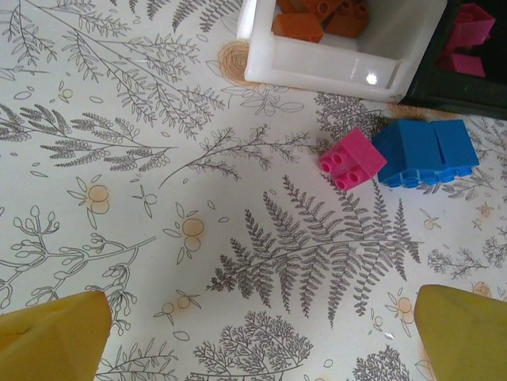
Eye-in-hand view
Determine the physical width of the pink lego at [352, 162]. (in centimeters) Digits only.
3.5
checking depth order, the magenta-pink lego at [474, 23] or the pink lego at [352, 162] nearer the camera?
pink lego
